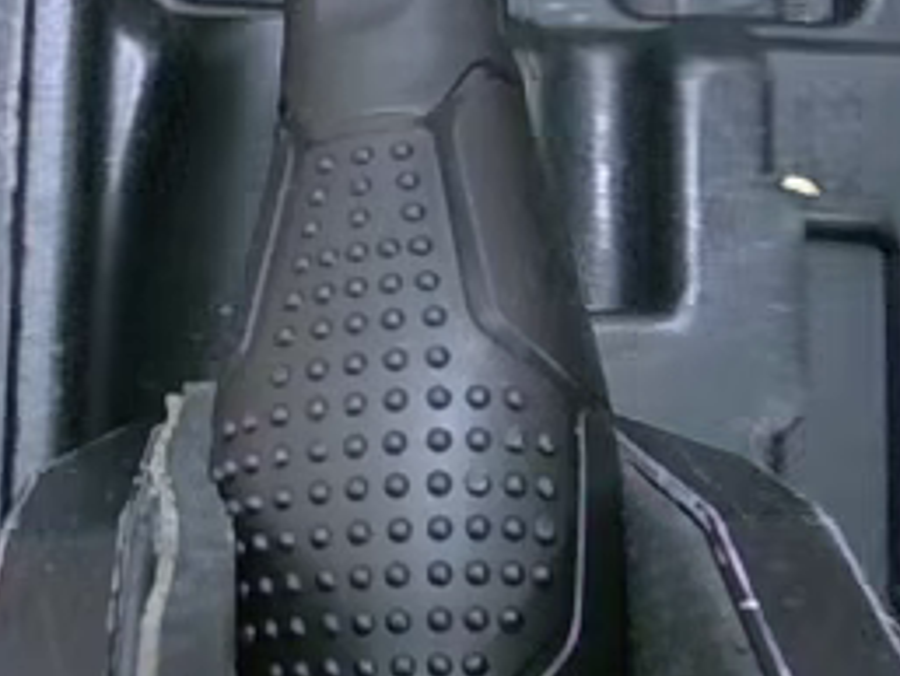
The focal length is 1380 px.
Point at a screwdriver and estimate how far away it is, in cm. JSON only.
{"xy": [414, 422], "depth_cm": 7.7}
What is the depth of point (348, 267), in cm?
8.1
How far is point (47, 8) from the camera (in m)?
0.11
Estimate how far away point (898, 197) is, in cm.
12.4
